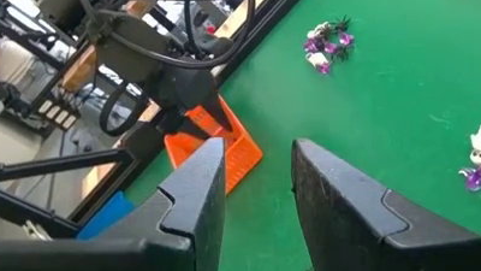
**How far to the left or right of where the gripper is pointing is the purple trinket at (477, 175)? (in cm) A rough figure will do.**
Right by 19cm.

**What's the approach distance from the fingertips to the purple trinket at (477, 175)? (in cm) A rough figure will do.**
18cm.

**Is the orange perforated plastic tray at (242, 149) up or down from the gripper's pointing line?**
Down.

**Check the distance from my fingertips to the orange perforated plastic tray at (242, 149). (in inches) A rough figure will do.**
15in.

